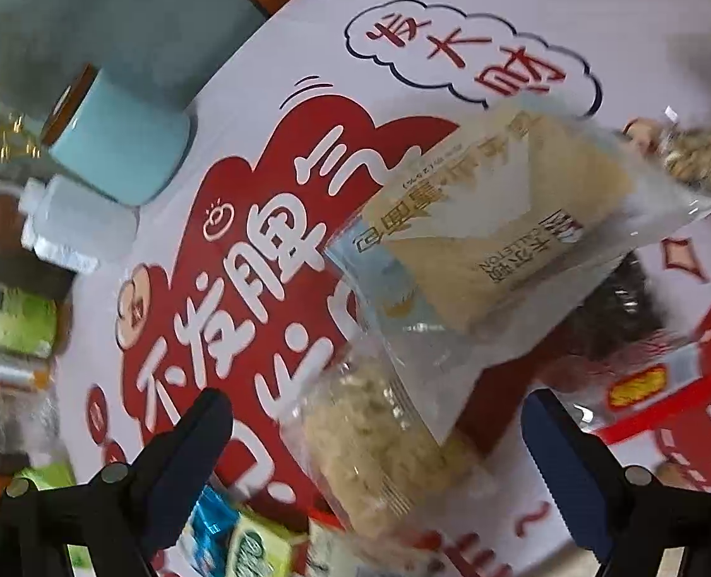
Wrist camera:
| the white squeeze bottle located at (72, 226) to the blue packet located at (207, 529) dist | 28.7 cm |
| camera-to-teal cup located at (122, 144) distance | 28.1 cm |
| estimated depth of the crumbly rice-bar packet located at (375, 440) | 15.0 cm |
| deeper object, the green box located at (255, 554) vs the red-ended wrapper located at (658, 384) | The green box |
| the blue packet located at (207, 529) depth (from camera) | 19.2 cm |
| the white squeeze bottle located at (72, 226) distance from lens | 29.2 cm |
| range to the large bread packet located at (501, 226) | 13.8 cm |
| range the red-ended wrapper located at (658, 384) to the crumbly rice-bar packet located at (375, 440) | 12.1 cm |
